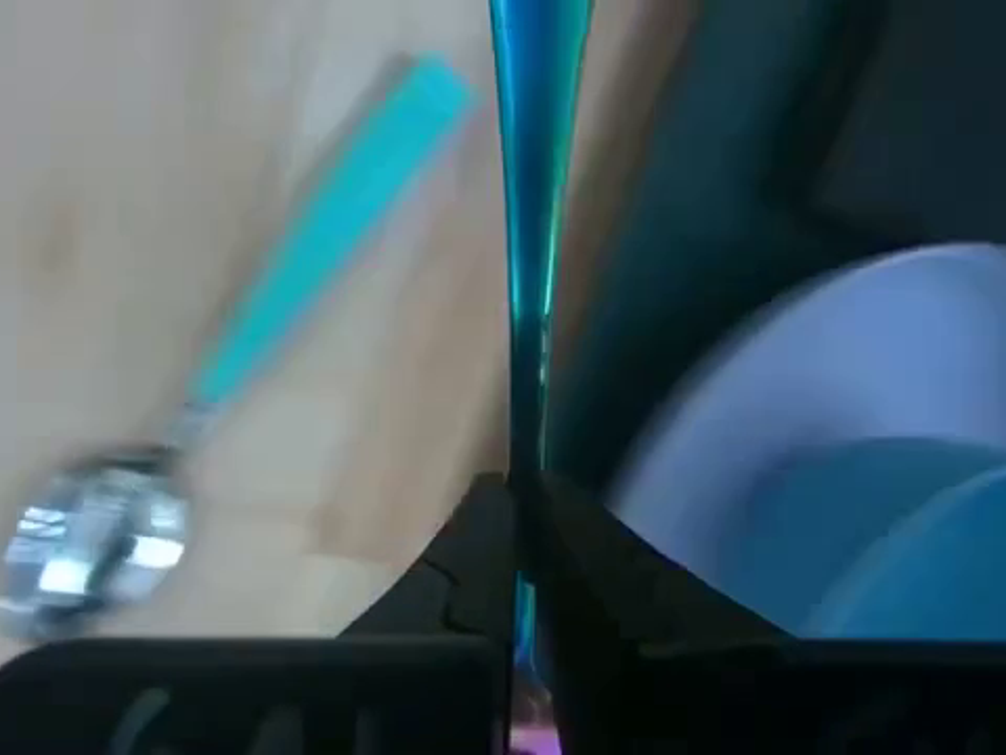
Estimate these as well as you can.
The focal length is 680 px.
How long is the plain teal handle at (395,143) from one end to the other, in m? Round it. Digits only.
0.12
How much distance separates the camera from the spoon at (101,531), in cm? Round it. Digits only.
21
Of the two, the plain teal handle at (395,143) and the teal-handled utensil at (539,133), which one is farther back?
plain teal handle
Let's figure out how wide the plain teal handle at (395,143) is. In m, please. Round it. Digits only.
0.02
